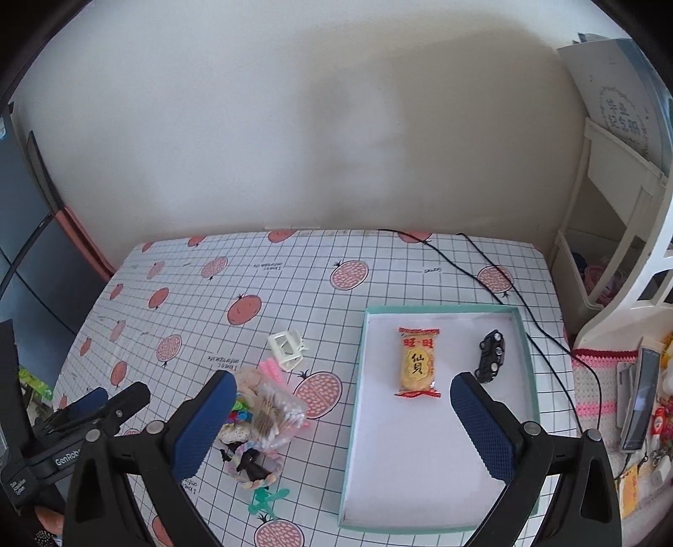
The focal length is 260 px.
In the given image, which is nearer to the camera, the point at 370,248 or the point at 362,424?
the point at 362,424

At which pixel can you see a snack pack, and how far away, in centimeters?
[416,362], 30.2 centimeters

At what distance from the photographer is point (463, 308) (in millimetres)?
339

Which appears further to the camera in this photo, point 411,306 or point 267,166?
point 267,166

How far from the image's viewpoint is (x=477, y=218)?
49.6cm

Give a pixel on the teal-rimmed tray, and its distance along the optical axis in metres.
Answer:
(362, 378), 0.329 metres

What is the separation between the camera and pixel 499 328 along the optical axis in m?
0.330

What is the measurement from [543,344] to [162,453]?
433 millimetres

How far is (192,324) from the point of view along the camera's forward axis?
0.452 metres

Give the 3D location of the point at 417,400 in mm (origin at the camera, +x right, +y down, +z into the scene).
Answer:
(95, 129, 297)

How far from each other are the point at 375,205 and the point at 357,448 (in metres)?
0.478

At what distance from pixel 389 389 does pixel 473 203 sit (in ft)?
1.370

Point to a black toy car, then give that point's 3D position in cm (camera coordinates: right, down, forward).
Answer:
[491,355], at (18.9, 7.3, 28.1)

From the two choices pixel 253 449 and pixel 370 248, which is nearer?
pixel 253 449

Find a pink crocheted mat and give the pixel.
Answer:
[592, 391]

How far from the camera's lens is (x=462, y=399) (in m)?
0.090

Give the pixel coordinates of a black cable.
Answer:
[468, 271]

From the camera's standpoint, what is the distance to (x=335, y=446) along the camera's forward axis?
28.2 centimetres

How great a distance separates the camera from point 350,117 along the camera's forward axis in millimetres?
401

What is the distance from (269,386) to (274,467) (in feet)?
0.375

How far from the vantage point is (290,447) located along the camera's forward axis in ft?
0.949

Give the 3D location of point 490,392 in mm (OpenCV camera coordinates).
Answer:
(193, 123, 279)
